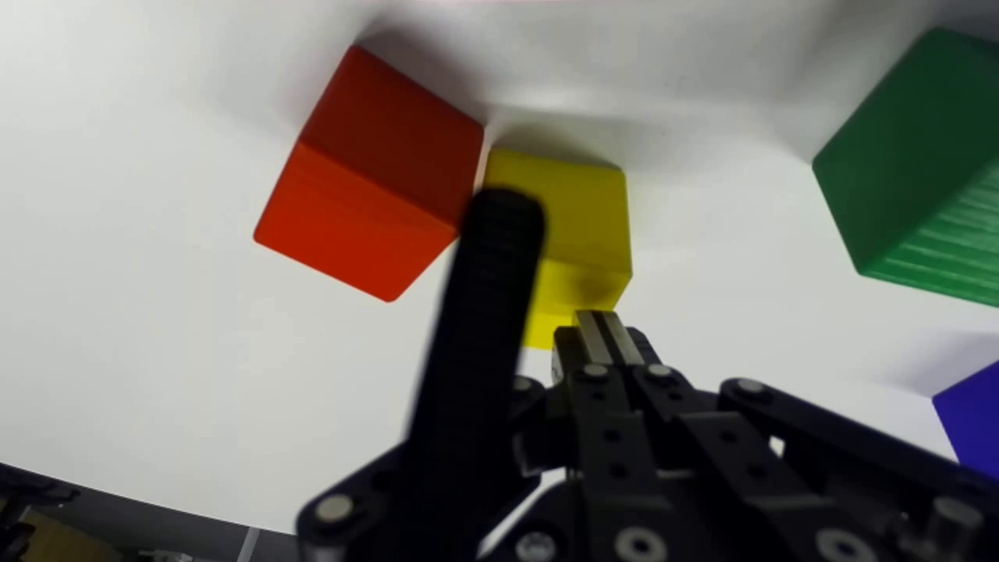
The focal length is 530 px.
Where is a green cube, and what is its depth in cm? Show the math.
Position in the image: (912, 156)
Endpoints: (905, 55), (905, 285)
Size in pixels = 285 − 55 = 230 px
Physical size ≈ 6.5 cm
Depth = focal length × physical size / size in pixels = 530 × 6.5 / 230 = 15.0 cm
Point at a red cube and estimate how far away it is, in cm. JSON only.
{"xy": [358, 171], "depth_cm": 14.4}
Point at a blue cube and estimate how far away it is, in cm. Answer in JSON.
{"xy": [975, 421], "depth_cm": 26.0}
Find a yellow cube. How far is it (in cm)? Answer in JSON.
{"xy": [590, 211], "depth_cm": 17.8}
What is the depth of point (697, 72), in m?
0.163
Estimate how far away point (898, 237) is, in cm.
13.7
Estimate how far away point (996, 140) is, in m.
0.118
